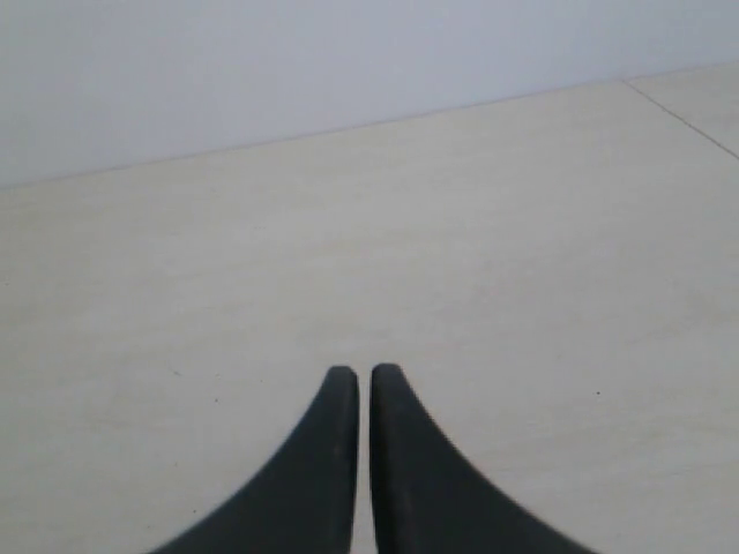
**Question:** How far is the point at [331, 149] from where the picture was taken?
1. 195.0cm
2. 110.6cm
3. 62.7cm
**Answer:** 3. 62.7cm

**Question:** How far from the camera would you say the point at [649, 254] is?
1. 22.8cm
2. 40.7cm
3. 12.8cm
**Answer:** 2. 40.7cm

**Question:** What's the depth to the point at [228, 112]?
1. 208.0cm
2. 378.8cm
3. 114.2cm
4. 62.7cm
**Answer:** 4. 62.7cm

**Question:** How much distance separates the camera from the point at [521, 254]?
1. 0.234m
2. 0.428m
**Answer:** 2. 0.428m

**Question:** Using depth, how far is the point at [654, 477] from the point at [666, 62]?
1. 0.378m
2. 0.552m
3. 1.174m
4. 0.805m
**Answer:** 2. 0.552m

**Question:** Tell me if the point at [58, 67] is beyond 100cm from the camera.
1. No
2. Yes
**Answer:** 1. No

